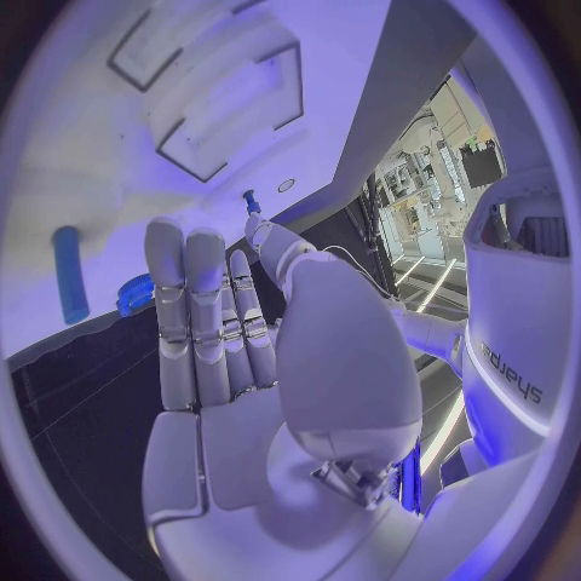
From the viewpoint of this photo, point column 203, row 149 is 63 millimeters away.
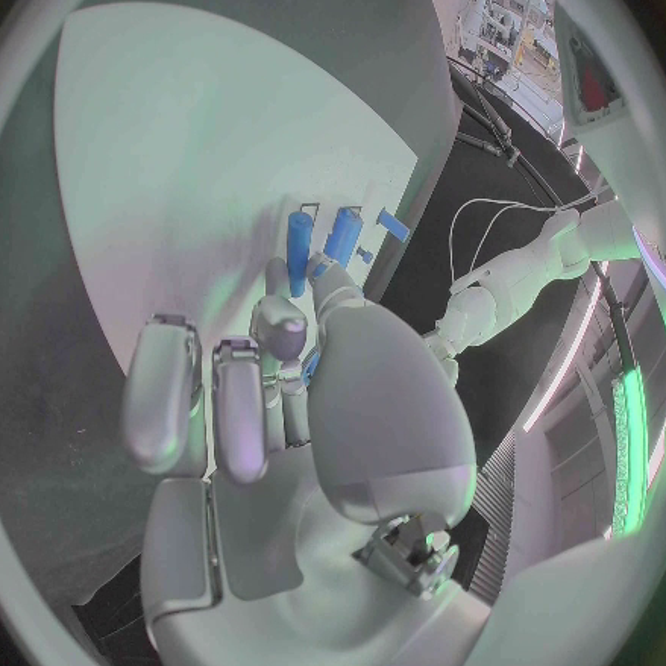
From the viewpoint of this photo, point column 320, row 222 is 143 millimeters away.
